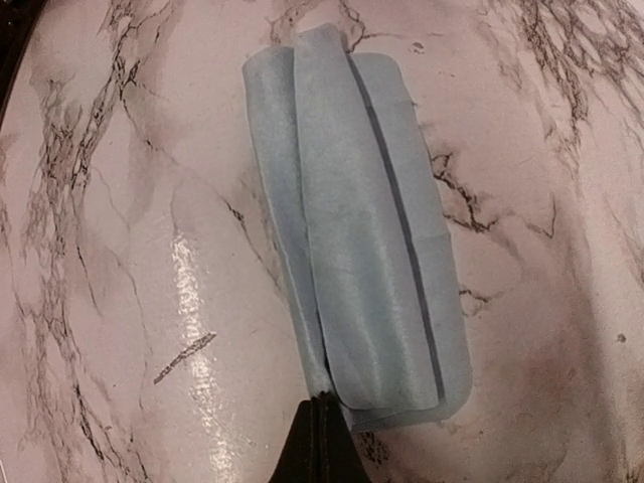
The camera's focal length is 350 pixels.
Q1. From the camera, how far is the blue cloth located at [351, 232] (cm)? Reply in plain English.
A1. The depth of the blue cloth located at [351, 232] is 10.1 cm.

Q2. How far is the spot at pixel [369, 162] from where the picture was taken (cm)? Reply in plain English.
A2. From the viewpoint of this photo, the spot at pixel [369, 162] is 10.5 cm away.

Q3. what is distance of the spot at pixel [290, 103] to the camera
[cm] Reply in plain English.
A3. The range from the camera to the spot at pixel [290, 103] is 11.5 cm.

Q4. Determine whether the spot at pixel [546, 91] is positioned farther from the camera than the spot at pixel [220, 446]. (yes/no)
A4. Yes

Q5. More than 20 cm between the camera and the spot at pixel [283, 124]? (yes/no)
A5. No

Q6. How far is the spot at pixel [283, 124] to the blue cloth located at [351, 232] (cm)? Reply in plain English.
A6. The 3D distance between the spot at pixel [283, 124] and the blue cloth located at [351, 232] comes to 4.5 cm.

